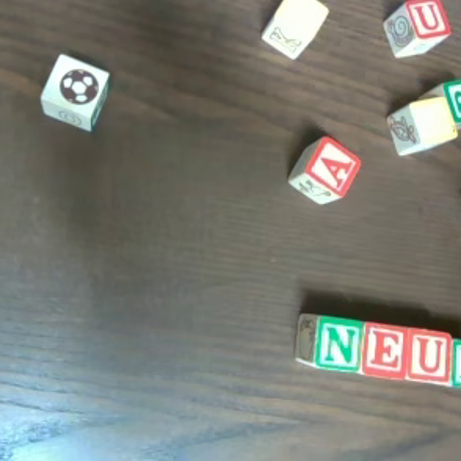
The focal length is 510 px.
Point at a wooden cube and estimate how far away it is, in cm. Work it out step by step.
Location: (419, 27)
Edge pixels: (407, 1), (427, 51)
Apparent span = sqrt((427 - 407)**2 + (51 - 1)**2) = 54 px
Physical span ~ 3.8 cm
Distance = focal length * physical span / apparent span = 510 * 3.8 / 54 = 35.9 cm
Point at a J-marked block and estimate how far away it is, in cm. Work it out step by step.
Location: (325, 171)
Edge pixels: (307, 197), (342, 147)
Apparent span = sqrt((342 - 307)**2 + (197 - 147)**2) = 61 px
Physical span ~ 4.0 cm
Distance = focal length * physical span / apparent span = 510 * 4.0 / 61 = 33.4 cm
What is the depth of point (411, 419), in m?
0.328
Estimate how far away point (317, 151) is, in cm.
31.7
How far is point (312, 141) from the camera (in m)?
0.351
